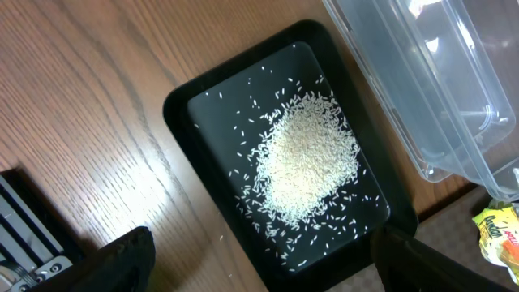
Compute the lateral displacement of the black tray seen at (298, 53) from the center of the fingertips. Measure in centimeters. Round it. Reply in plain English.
4 cm right, approximately.
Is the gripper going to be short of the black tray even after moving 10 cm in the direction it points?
Yes.
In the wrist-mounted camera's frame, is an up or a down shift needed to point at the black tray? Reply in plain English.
Up, toward the black tray.
